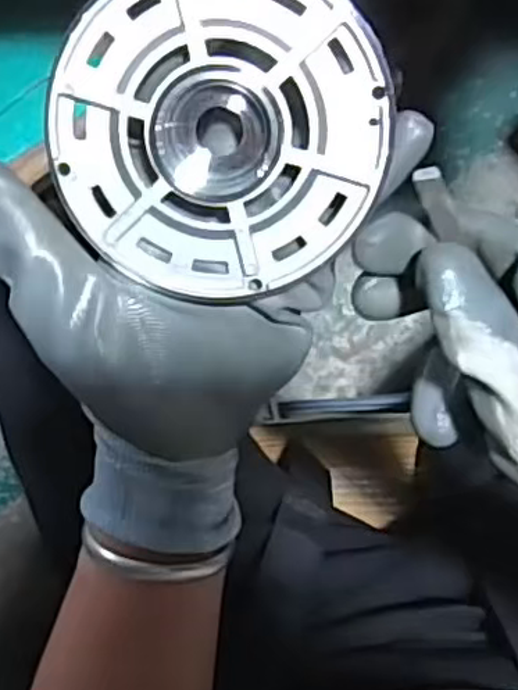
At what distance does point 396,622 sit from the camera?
18.52 inches

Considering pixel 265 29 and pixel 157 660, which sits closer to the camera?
pixel 265 29

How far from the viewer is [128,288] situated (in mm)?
274

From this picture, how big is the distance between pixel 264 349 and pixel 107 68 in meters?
0.111

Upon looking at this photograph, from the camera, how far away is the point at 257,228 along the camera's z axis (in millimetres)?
273

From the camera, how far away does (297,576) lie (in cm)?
46.8

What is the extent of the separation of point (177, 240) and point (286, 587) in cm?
25.0

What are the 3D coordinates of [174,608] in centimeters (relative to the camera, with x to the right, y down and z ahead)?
(-3.2, 9.8, 32.0)

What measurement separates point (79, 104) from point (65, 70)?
0.039ft

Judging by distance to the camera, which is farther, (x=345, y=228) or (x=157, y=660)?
(x=157, y=660)

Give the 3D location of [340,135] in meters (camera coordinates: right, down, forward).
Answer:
(0.026, -0.068, 0.264)

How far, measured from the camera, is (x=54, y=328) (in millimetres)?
269

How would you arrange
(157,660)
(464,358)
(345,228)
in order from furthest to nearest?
1. (157,660)
2. (345,228)
3. (464,358)

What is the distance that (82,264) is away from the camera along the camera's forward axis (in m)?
0.270

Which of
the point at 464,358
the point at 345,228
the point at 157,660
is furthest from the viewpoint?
the point at 157,660

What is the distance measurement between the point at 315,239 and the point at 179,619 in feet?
0.509

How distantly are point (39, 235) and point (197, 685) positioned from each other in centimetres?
19.0

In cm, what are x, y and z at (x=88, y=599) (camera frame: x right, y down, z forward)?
(-6.3, 9.3, 31.4)

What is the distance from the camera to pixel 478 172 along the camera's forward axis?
1121 millimetres

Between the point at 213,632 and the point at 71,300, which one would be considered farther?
the point at 213,632

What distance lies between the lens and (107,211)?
0.275 m

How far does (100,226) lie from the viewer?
273 mm

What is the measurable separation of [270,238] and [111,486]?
11.1 centimetres
